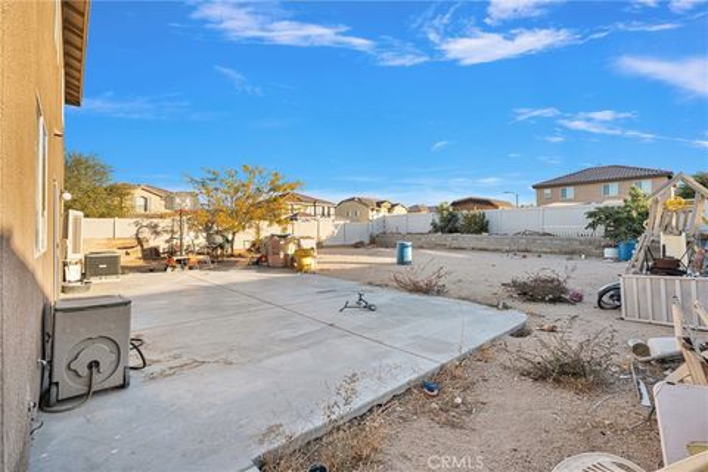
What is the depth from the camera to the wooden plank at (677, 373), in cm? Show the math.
Opposite edges: (664, 380), (686, 365)
Actual span parallel to the image plane ≈ 19.9 cm
Apparent span = √((686 − 664)² + (380 − 365)²) = 27 px
Focal length ≈ 340 px
Distance from the camera = focal length × actual span ÷ apparent span = 340 × 19.9 ÷ 27 = 250.6 cm
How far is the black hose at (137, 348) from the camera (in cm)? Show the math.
Opposite edges: (138, 337), (138, 370)
Actual span parallel to the image plane ≈ 31.6 cm
Apparent span = 370 − 337 = 33 px
Distance from the camera = focal length × actual span ÷ apparent span = 340 × 31.6 ÷ 33 = 325.6 cm
